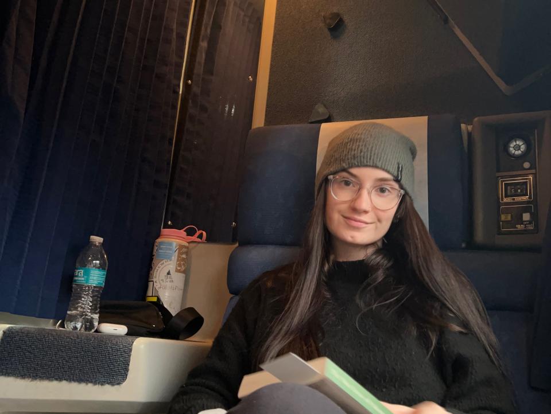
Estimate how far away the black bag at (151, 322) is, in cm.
135.9
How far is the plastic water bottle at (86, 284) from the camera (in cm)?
136.9
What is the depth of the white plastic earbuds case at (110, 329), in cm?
117.3
